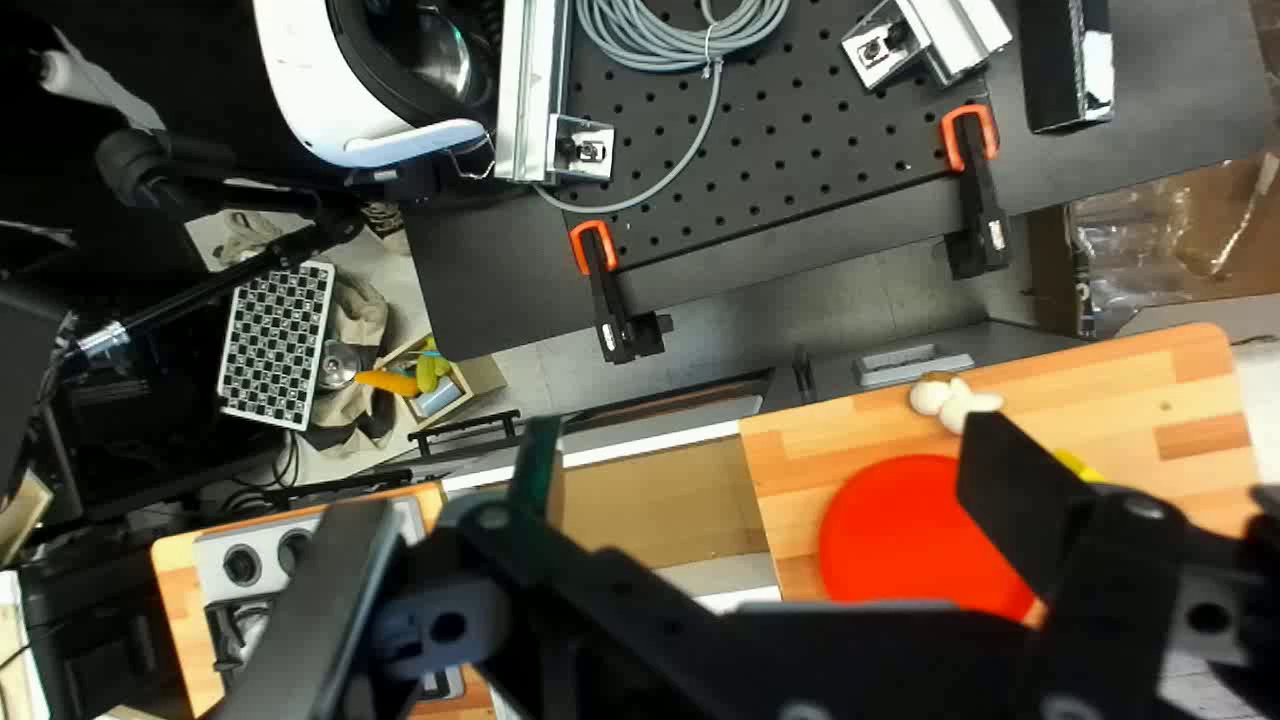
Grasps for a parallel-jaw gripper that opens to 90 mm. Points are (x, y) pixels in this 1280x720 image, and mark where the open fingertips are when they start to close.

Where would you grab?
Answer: [[585, 297], [627, 286]]

